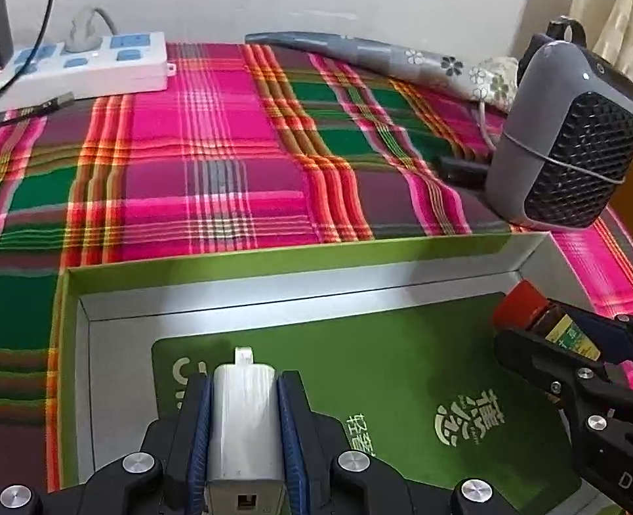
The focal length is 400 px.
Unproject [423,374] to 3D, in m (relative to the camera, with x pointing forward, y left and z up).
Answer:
(0.167, -0.048, -0.050)

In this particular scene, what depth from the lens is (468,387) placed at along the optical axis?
6.64 inches

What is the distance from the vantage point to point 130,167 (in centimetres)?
20.3

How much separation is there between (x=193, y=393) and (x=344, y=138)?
22.5 cm

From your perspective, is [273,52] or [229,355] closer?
[229,355]

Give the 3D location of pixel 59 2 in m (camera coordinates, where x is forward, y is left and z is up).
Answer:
(0.326, 0.274, 0.303)

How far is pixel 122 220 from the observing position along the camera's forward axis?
18.0cm

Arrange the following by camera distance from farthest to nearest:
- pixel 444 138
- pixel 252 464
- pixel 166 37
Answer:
pixel 166 37 > pixel 444 138 > pixel 252 464

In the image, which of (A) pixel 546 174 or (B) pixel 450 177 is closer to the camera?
(A) pixel 546 174

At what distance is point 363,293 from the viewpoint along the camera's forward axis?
0.184 meters

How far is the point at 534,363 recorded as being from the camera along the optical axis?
0.467ft

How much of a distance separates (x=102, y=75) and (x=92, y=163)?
0.095 meters

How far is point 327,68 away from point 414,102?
8.9cm

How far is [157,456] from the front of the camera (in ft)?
0.240

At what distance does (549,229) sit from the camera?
0.872 feet

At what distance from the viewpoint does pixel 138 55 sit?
25.3 centimetres

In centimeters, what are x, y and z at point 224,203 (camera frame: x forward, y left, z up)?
(20.2, 4.6, 2.8)

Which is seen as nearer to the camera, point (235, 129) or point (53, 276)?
point (53, 276)

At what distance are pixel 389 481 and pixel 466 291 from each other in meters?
0.149

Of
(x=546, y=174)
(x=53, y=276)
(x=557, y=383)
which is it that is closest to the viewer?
(x=557, y=383)

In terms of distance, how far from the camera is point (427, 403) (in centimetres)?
15.9

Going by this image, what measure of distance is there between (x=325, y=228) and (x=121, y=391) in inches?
5.07

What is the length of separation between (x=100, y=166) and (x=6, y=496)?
19.1 cm
